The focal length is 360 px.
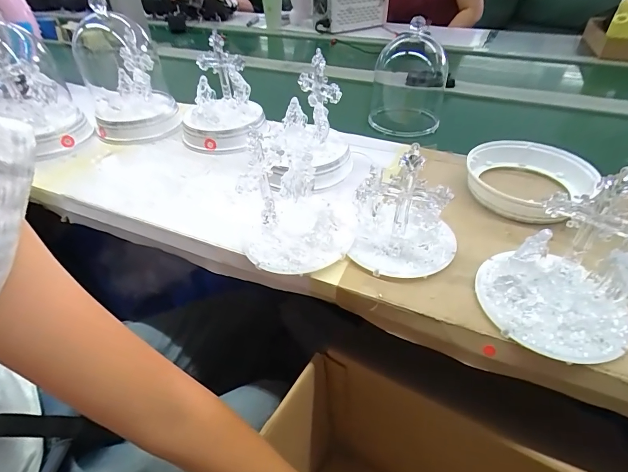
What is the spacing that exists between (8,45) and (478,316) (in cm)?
78.0

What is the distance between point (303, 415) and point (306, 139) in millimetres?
380

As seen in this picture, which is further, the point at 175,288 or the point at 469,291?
the point at 175,288

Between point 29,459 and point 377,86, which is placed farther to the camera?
point 377,86

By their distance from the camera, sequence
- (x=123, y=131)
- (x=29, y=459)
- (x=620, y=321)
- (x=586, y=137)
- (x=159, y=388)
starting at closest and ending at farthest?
(x=159, y=388)
(x=620, y=321)
(x=29, y=459)
(x=123, y=131)
(x=586, y=137)

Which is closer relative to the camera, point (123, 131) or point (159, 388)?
point (159, 388)

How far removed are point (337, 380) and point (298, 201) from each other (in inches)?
10.19

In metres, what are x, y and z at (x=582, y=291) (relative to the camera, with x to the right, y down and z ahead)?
(0.251, 0.052, 0.333)

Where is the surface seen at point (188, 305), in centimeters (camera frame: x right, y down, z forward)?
(-30.7, 17.0, 87.0)

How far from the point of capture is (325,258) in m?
0.383

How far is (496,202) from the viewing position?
1.450 ft

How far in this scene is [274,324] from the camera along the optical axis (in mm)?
876

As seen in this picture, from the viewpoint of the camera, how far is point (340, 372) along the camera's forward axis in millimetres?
474

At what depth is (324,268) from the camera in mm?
385

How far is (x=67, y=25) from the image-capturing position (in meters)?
1.239

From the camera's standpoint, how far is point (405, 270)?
1.232 ft

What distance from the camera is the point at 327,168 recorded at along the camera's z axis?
493 millimetres

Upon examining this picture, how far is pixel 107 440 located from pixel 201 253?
0.280m

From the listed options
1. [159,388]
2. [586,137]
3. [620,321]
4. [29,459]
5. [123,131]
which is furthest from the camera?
[586,137]

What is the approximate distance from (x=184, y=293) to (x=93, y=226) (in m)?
0.398

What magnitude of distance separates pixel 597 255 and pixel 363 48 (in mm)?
997

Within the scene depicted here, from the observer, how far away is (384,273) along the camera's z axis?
1.230 feet

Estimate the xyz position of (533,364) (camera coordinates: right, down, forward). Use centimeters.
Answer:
(19.1, 11.2, 31.1)
